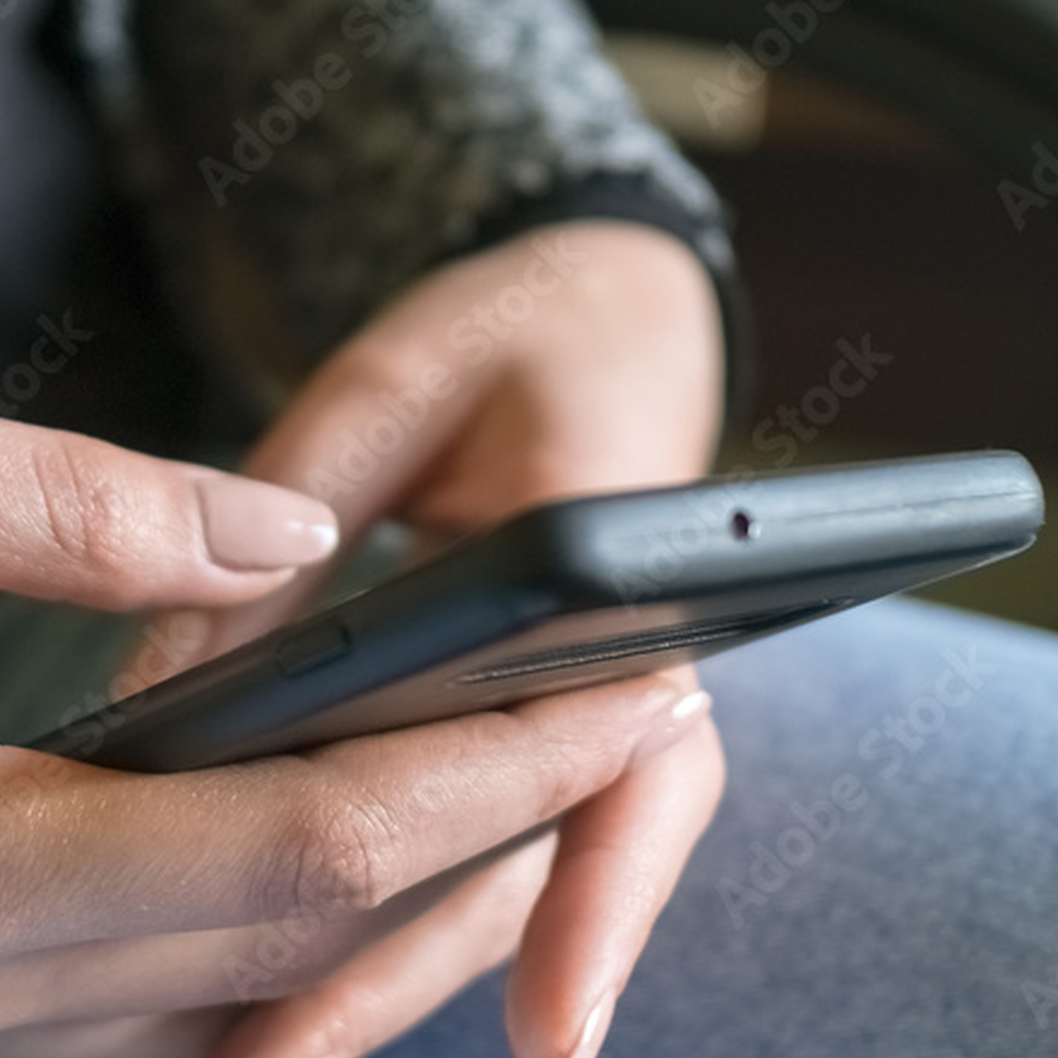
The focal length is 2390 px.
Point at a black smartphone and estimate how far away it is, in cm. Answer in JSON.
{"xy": [580, 604], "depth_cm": 26.0}
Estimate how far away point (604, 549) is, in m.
0.26
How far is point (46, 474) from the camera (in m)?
0.32
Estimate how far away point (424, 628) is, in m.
0.27
